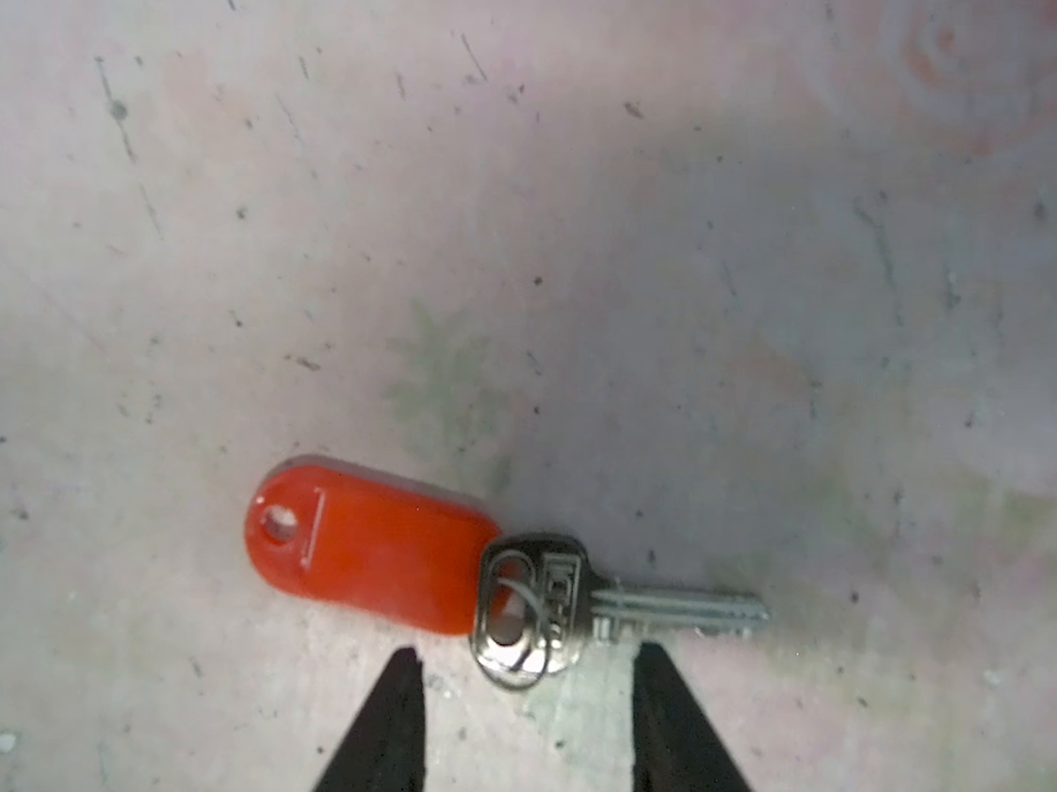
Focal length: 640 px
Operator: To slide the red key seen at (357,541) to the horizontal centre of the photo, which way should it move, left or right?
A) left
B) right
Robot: B
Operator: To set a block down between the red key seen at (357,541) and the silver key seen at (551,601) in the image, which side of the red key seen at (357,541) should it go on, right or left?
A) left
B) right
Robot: B
